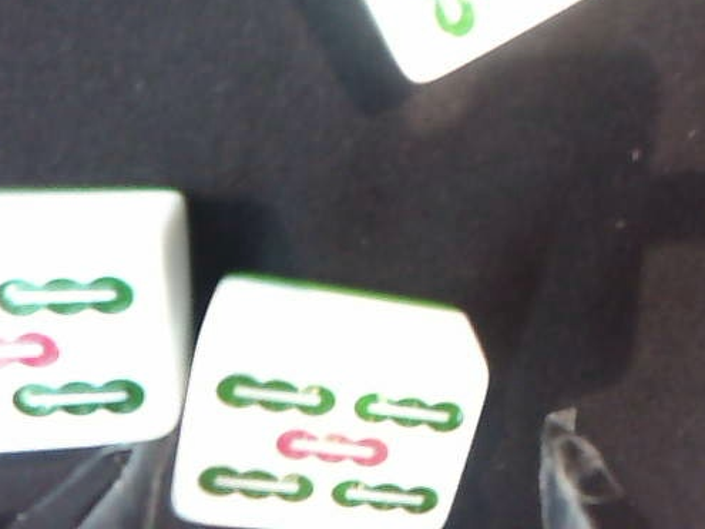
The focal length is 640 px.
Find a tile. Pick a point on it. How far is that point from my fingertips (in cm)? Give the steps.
Where the fingertips would meet: at (347, 448), depth: about 9.5 cm
Tile: at (326, 414), depth: about 10.2 cm
Ahead = object depth - fingertip depth = 10.2 - 9.5 = 0.7 cm
Right of the fingertips: about -0.4 cm
Down from the fingertips: about -0.2 cm
Distance = sqrt(ahead^2 + right^2 + down^2) = sqrt(0.7^2 + (-0.4)^2 + (-0.2)^2) = 0.8 cm
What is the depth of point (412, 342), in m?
0.102
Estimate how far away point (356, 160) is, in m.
0.112
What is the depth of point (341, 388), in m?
0.101
